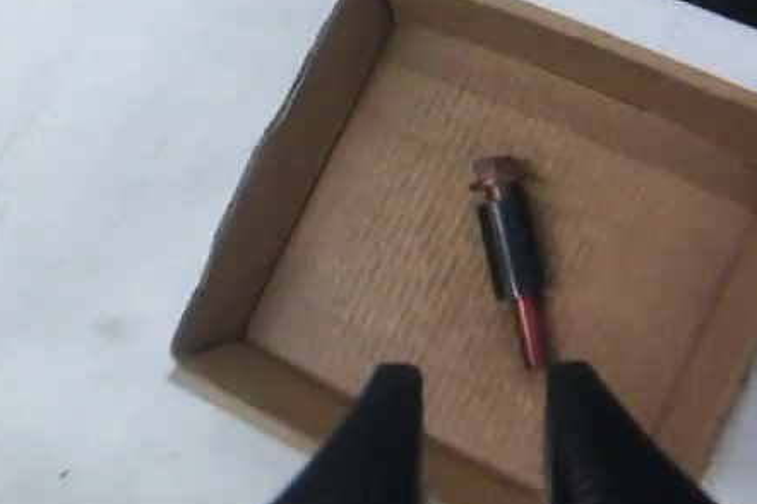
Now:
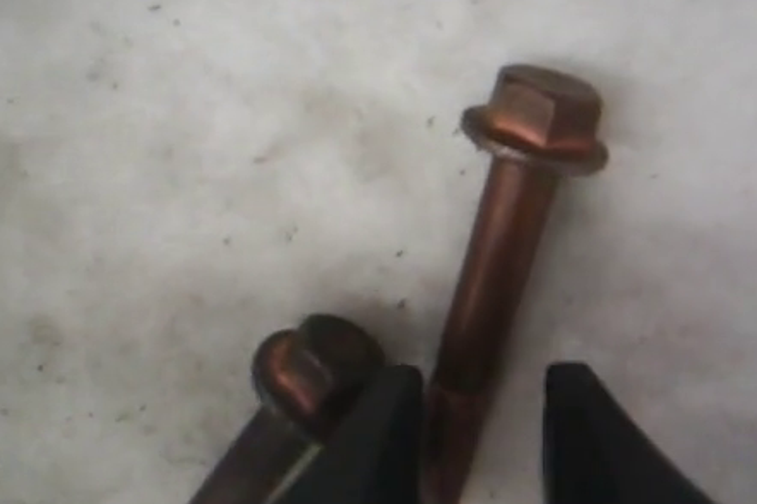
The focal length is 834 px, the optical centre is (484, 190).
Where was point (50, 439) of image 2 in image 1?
out of view
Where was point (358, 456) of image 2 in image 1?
on the gripper
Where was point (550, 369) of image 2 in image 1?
on the gripper
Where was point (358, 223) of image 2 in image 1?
out of view
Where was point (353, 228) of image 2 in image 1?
out of view
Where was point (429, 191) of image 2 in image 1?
out of view
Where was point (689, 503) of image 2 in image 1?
on the gripper
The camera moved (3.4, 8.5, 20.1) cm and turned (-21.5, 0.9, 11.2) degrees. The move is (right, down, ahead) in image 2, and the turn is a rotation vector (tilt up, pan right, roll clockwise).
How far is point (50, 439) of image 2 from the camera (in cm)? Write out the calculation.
In image 1: out of view, so can't triangulate
Depth ≈ 14.3 cm
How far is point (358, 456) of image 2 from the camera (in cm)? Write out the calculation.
In image 1: it moves with the camera, so can't triangulate
Depth ≈ 8.8 cm
